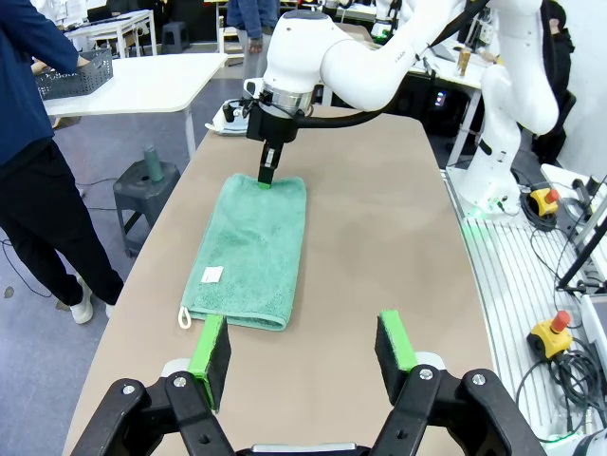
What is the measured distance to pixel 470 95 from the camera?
1996 millimetres

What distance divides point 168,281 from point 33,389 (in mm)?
1285

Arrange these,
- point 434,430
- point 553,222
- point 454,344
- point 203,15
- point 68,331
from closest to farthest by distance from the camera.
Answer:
point 434,430 < point 454,344 < point 553,222 < point 68,331 < point 203,15

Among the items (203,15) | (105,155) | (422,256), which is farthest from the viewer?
(203,15)

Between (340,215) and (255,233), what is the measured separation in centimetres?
16.7

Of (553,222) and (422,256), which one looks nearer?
(422,256)

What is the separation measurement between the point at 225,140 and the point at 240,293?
18.13 inches

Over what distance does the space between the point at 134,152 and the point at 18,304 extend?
1413 mm

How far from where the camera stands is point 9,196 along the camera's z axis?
713 millimetres

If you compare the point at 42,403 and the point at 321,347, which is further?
the point at 42,403

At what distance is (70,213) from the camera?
0.923 meters

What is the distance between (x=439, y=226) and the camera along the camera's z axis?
65.8 centimetres

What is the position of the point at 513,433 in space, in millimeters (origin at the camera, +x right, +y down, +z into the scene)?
(57, 53, 69)

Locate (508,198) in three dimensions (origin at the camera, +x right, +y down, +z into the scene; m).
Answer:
(0.615, -0.109, 0.893)

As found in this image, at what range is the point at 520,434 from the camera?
0.068 metres

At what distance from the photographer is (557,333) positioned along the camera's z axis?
0.568 m

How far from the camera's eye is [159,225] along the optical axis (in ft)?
2.001

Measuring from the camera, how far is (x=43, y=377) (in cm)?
113.6

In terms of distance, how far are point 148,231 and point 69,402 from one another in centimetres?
98.6

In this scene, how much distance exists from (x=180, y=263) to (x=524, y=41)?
79.0cm

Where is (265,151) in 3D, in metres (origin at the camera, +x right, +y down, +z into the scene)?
(-0.066, -0.151, 0.610)

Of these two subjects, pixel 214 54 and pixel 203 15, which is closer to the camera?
pixel 214 54

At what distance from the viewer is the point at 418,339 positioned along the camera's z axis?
0.483 meters
